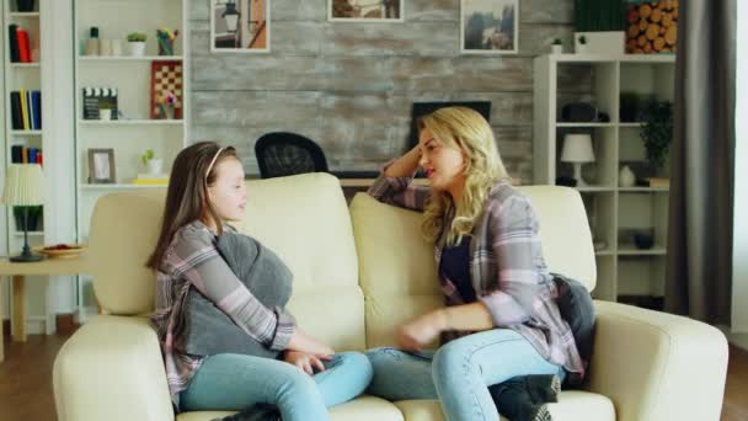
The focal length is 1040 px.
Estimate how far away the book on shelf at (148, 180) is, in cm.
583.6
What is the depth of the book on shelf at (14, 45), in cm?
575.8
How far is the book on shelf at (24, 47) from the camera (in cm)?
576.6
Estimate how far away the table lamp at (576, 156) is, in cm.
618.0
